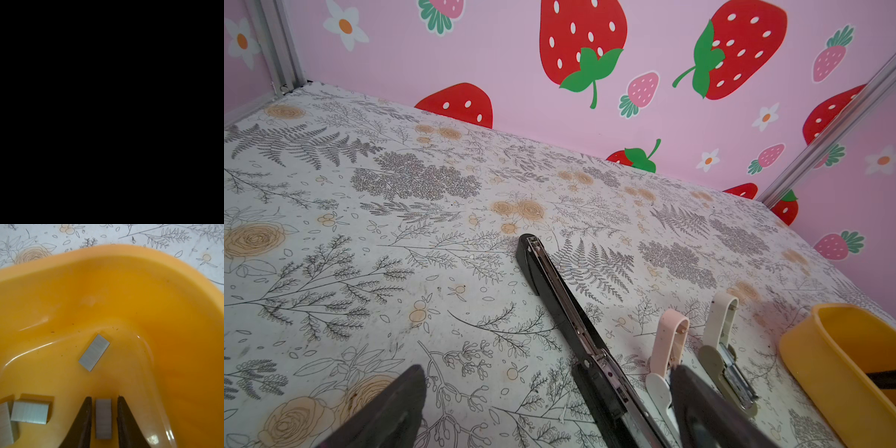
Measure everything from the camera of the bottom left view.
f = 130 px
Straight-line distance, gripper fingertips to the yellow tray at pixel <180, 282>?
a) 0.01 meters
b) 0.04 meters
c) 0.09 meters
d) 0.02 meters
c) 0.09 meters
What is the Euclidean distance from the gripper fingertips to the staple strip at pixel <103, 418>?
0.01 meters
